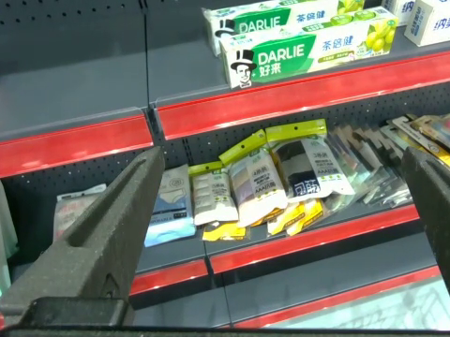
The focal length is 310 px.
Looking at this photo, what's the depth of the white-green pack @ column 268, row 55? Report lengths in inches. Number only.
14.2
I need the width of the white-green pack @ column 268, row 55. Report lengths in inches. Number only.
2.1
